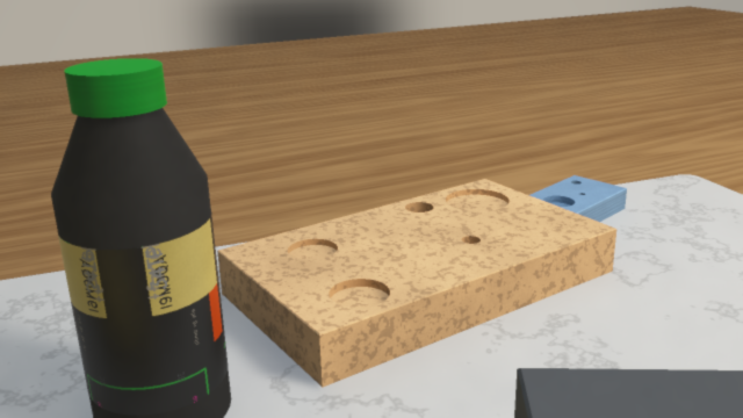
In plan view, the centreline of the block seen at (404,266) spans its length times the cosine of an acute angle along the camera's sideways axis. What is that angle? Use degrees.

34

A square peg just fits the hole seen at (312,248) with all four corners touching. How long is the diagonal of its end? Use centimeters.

2.4

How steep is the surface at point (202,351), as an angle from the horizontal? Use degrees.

90

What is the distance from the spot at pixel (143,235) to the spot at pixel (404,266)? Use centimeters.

13.9

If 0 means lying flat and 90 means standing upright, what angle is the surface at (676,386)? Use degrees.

0

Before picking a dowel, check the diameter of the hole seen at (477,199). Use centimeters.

3.6

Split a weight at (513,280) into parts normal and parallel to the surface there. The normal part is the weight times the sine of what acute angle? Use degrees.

0

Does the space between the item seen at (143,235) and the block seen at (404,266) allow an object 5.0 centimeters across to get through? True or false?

False.

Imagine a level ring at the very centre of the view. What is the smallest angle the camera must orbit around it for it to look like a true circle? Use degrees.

69

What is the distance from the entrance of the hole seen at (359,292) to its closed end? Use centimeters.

0.4

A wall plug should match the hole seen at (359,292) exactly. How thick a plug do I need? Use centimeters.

2.6

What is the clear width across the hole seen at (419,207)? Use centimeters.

1.6

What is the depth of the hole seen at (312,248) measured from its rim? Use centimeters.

0.3

